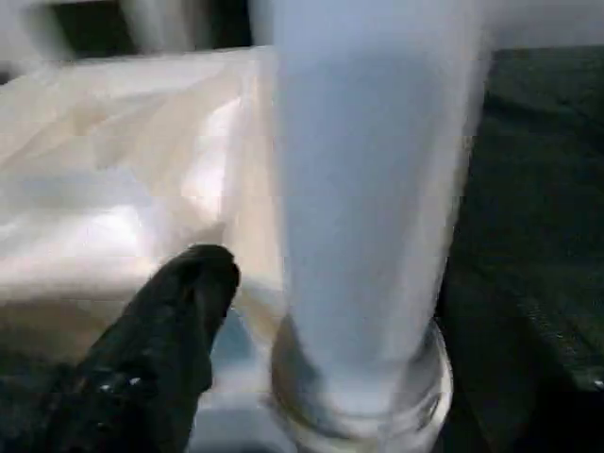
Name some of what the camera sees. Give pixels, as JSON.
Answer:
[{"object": "leg", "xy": [367, 190]}]

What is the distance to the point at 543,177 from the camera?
276 mm
